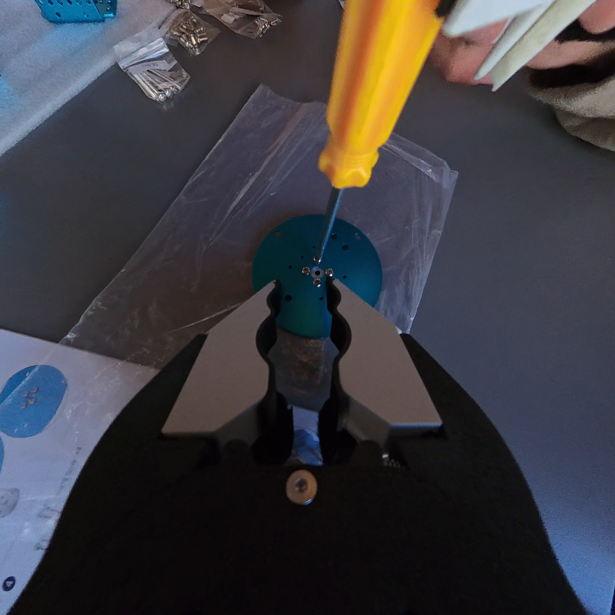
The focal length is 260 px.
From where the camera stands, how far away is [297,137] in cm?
19.6

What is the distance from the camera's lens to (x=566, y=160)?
0.20 m

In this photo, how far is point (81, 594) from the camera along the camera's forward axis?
0.04 m

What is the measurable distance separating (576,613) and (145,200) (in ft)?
0.77

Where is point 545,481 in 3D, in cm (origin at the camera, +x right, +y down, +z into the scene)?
(12.4, 9.1, 13.5)

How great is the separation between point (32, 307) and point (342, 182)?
0.622ft

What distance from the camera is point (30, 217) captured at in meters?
0.17

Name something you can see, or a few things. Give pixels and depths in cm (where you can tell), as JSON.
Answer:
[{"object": "screwdriver", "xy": [373, 90], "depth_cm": 5.2}, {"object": "small screw", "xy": [316, 260], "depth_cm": 15.5}, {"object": "blue round disc", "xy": [299, 253], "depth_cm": 16.0}, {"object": "clear plastic bag", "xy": [206, 239]}]

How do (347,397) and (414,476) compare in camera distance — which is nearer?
(414,476)

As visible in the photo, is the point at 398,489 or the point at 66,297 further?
the point at 66,297

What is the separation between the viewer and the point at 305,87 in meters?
0.21

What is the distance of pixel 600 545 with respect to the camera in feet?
0.42

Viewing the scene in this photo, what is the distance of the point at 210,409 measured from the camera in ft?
0.22

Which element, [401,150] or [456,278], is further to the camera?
[401,150]

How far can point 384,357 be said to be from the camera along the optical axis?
85 millimetres

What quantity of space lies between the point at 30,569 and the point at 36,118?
27.6 cm

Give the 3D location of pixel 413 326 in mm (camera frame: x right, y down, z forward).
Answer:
(64, 12, 157)

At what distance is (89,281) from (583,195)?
13.54 inches
